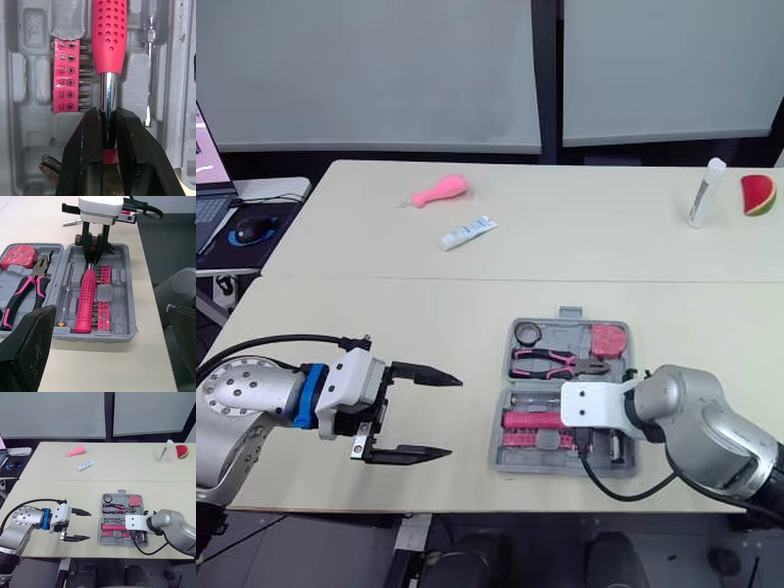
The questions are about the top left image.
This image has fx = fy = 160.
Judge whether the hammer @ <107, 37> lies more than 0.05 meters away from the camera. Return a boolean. true
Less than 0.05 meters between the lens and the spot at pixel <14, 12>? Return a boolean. false
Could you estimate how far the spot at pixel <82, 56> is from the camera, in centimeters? 10.6 centimeters
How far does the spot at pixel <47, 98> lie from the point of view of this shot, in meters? 0.104 meters
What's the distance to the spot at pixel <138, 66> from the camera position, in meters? 0.112 meters
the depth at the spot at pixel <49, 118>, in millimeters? 108 millimeters
